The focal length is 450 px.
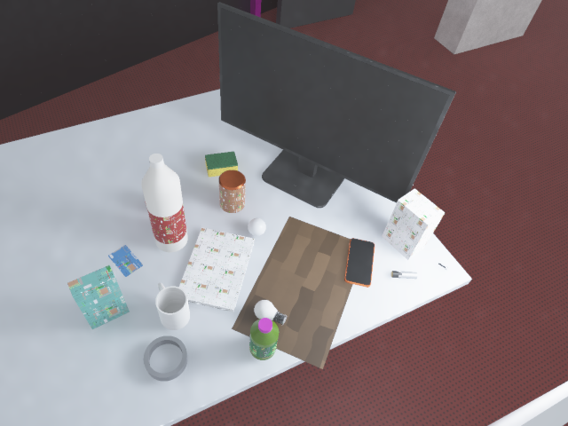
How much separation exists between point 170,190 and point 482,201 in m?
2.182

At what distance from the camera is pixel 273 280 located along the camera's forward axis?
1.178 meters

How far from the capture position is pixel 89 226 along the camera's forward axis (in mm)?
1229

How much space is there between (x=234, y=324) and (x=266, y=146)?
2.042 ft

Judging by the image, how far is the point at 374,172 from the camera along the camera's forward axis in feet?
4.061

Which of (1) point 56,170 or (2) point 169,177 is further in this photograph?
(1) point 56,170

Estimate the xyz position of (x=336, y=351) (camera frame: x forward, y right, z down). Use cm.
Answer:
(205.7, 23.6, 62.4)

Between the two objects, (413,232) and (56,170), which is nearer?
(413,232)

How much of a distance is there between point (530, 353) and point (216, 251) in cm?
169.5

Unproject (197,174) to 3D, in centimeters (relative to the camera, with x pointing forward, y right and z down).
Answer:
(138.1, -26.6, -11.8)

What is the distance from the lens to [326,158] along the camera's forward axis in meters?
1.295

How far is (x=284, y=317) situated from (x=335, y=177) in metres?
0.506

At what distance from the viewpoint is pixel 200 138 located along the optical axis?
1.477 meters

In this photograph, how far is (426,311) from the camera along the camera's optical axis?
222.4cm

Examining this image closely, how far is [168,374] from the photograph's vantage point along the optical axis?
0.984 m

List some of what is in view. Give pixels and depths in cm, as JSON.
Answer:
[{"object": "monitor", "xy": [325, 109], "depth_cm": 117.8}, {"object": "sponge", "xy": [220, 163], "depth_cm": 136.2}, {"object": "mug", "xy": [172, 304], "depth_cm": 110.6}, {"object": "can", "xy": [232, 191], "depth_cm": 122.0}]

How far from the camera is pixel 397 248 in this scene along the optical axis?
1.266 metres
